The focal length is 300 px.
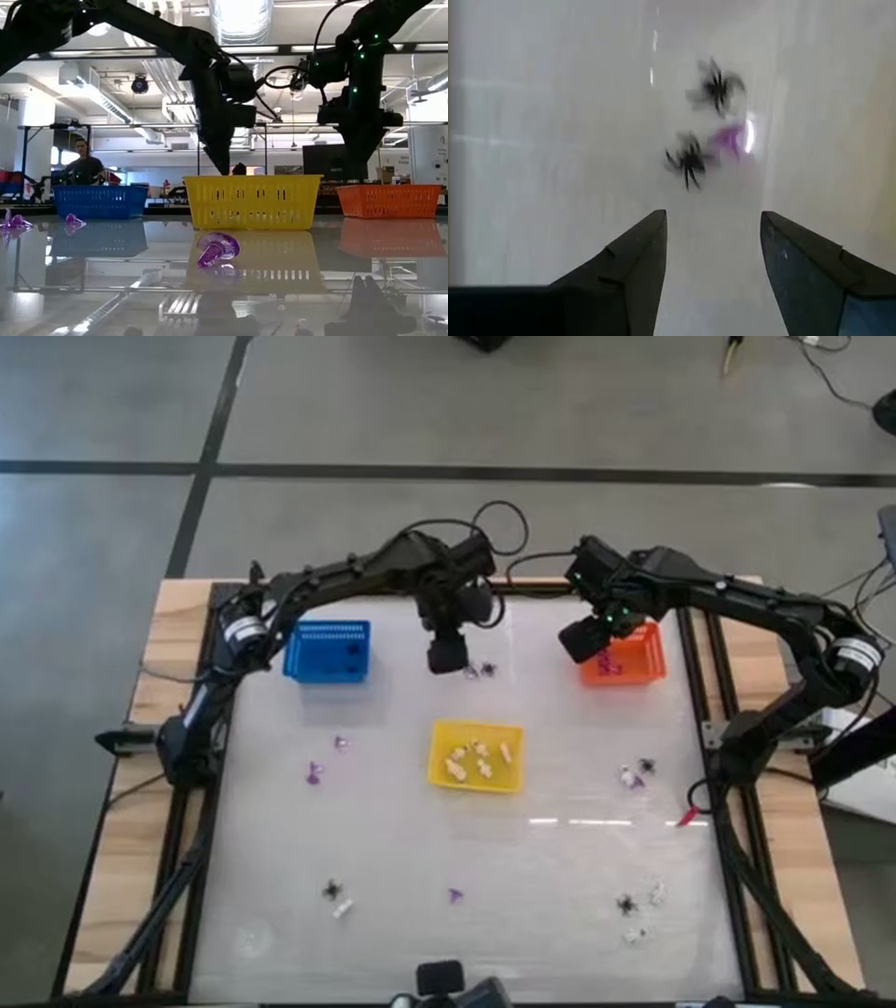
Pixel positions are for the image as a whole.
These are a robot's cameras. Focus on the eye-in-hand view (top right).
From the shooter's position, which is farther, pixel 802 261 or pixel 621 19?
pixel 621 19

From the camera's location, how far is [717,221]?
0.615 feet

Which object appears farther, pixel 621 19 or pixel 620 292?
pixel 621 19

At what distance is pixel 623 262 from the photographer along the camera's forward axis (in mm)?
68

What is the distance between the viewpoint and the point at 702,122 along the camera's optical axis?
0.594ft

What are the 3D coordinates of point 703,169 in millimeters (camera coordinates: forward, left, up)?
(184, -19, -1)

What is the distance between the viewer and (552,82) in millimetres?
178

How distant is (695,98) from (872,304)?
0.482 ft

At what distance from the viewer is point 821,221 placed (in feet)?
0.618

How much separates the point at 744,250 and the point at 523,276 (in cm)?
13.8

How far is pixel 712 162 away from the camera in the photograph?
18.3 cm

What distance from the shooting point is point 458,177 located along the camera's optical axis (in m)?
0.183

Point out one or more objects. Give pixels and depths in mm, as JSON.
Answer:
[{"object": "purple trinket", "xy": [731, 141], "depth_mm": 182}, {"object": "table", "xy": [555, 187], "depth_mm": 184}]

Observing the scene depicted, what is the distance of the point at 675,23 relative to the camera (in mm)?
175

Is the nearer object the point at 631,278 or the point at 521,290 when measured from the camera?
the point at 521,290

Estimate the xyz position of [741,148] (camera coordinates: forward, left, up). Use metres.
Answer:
(0.183, -0.043, 0.012)

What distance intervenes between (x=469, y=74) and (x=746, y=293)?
21.2 cm

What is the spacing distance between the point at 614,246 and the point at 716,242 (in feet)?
0.404
